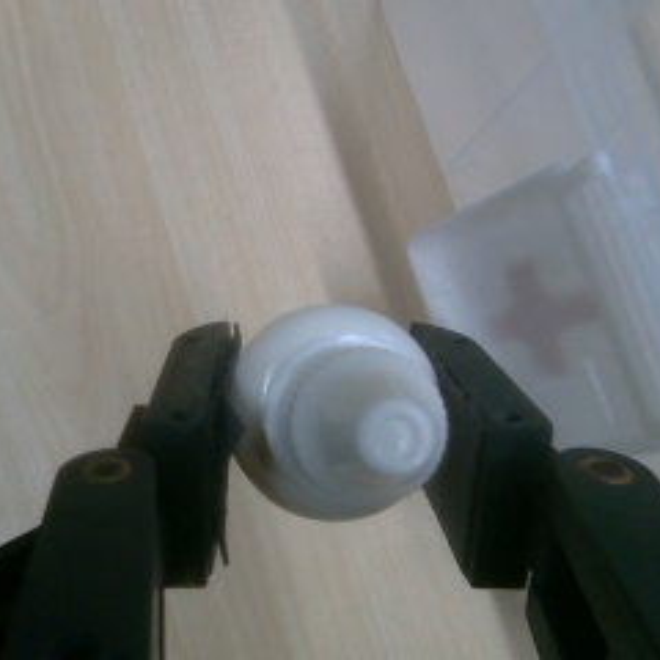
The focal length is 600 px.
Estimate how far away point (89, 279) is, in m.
0.213
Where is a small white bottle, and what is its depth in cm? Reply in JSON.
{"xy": [334, 386], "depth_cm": 7.7}
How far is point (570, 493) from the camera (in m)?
0.066
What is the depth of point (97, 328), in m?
0.212
